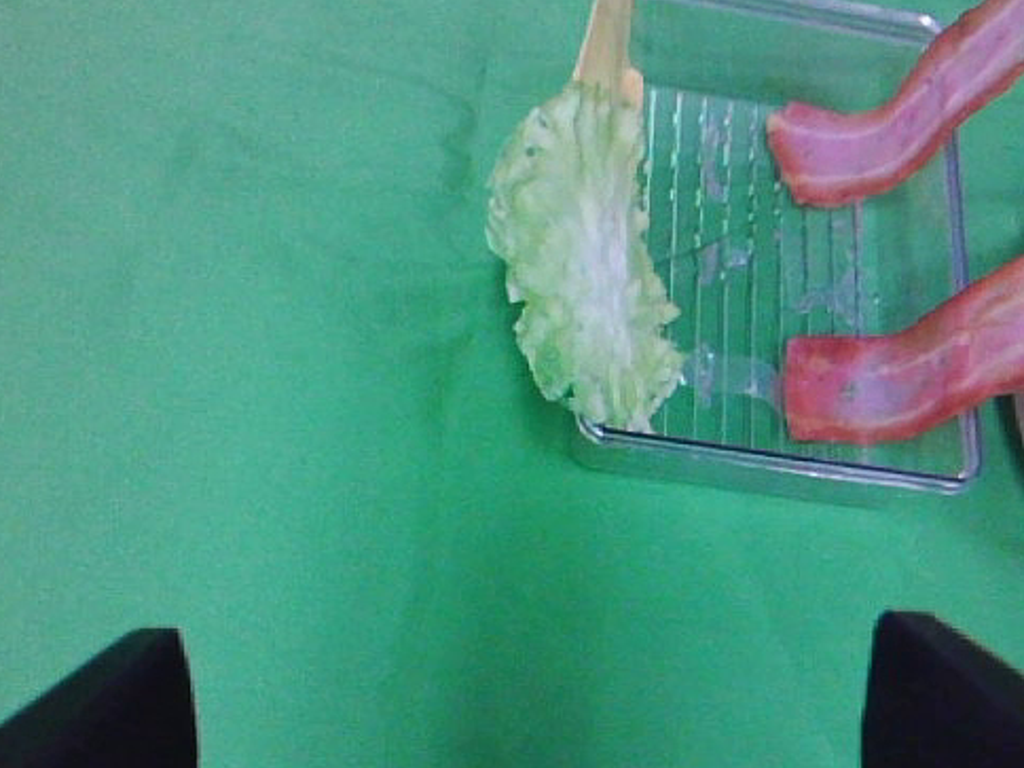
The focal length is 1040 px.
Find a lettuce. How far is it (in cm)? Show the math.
Pixel: (563, 210)
Edges: (550, 103), (610, 425)
Apparent span = √((610 - 550)² + (425 - 103)²) = 328 px
Real span ≈ 10.2 cm
Distance = focal length · real span / apparent span = 1040 · 10.2 / 328 = 32.3 cm
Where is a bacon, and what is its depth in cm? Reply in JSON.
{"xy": [836, 157], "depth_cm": 43.0}
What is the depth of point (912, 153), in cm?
40.6
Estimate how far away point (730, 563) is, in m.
0.37
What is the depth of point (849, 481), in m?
0.34
